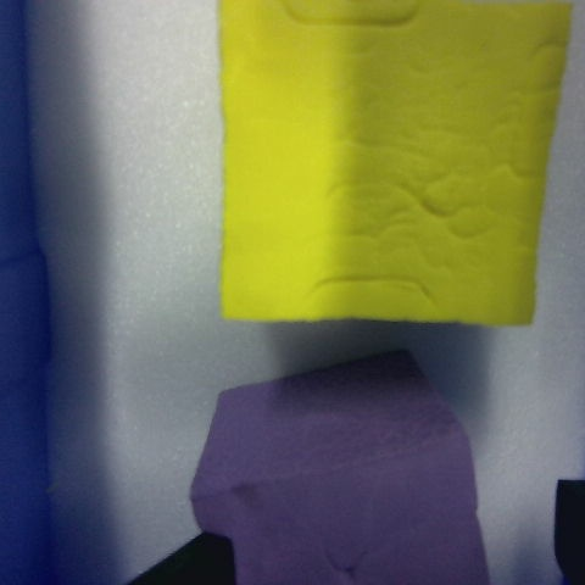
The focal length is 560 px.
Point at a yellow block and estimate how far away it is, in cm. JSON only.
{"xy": [380, 171], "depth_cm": 9.9}
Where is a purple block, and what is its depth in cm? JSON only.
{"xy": [344, 477], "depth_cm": 11.9}
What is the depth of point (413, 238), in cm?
10.2
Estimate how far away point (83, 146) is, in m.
0.152
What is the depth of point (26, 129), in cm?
14.8
